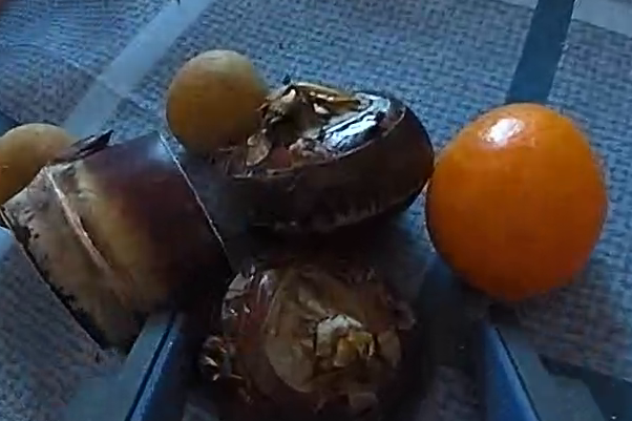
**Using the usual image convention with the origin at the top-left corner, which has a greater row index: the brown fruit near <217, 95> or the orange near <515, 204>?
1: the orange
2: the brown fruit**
1

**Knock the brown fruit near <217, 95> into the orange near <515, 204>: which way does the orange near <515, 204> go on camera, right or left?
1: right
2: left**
1

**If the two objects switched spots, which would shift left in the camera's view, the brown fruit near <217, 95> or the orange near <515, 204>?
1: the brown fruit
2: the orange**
2

